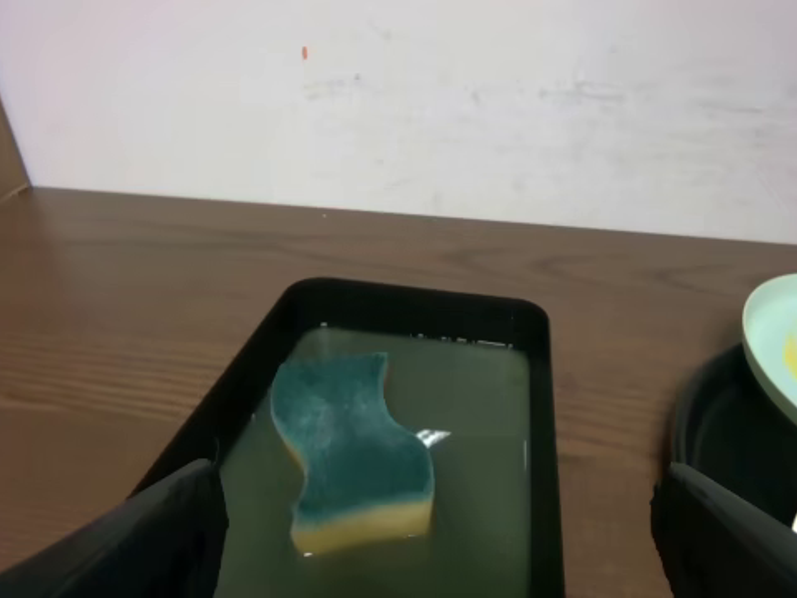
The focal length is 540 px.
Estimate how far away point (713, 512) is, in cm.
7.7
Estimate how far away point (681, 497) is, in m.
0.09
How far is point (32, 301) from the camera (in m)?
0.43
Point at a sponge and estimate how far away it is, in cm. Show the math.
Position in the image: (364, 504)
Edge pixels: (295, 459), (417, 439)
Span in pixels = √((417 − 295)² + (459 − 439)²) = 124 px
Actual span ≈ 6.2 cm
Distance = focal length × actual span ÷ span in pixels = 540 × 6.2 ÷ 124 = 27.0 cm
